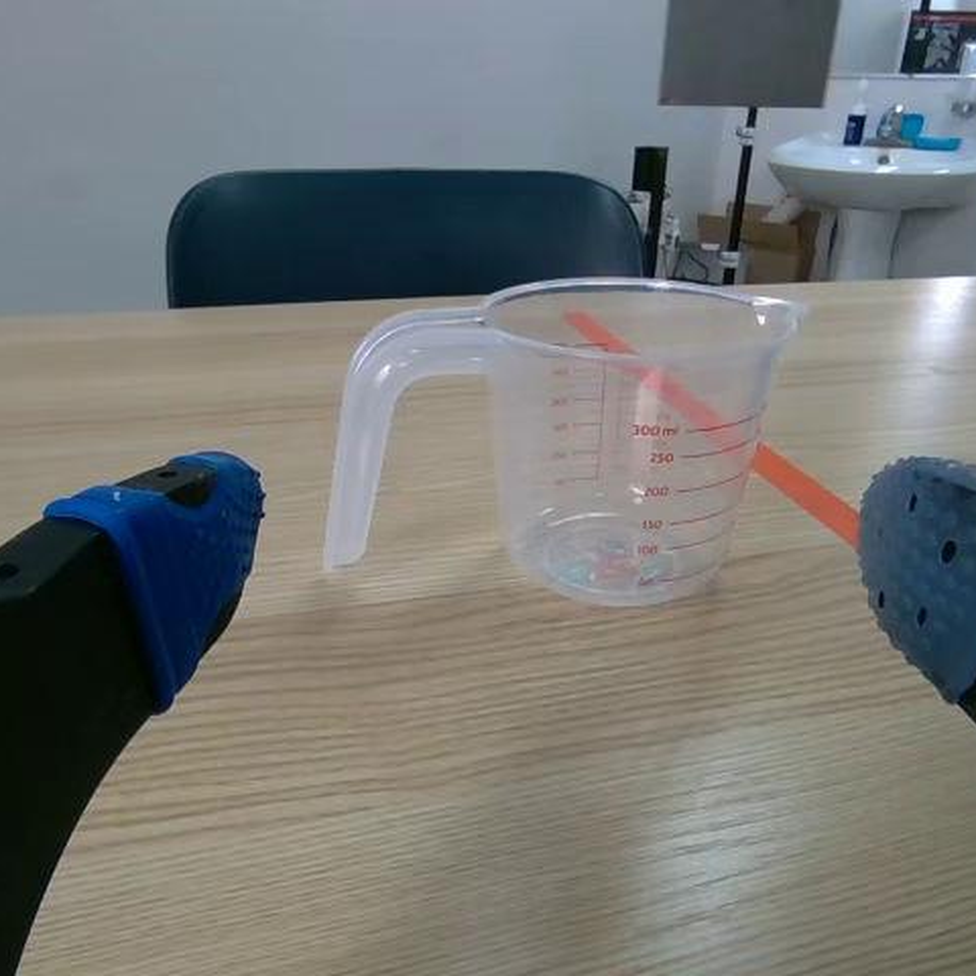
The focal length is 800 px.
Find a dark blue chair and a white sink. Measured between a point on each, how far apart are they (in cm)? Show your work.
Dark blue chair: pixel (397, 236), depth: about 73.3 cm
White sink: pixel (879, 153), depth: about 216.2 cm
Gap across the image: about 135.7 cm
Depth gap = 216.2 - 73.3 = 142.9 cm
Straight-line distance = sqrt(gap across the image^2 + depth gap^2) = sqrt(135.7^2 + 142.9^2) = 197.1 cm
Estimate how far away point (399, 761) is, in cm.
19.2
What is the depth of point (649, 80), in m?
1.94
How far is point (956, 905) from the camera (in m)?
0.16
